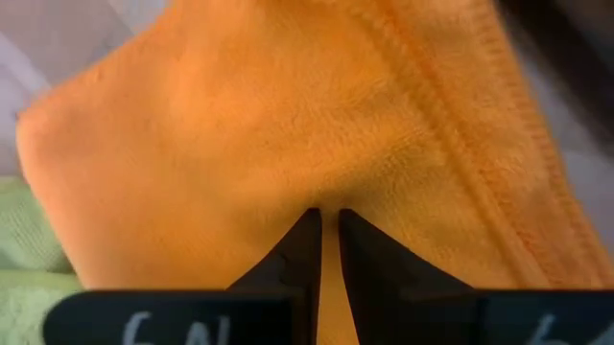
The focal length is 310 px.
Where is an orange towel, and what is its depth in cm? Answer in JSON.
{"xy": [287, 125], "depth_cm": 11.0}
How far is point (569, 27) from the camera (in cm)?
9.1
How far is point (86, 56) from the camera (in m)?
0.132
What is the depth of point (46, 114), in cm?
12.1
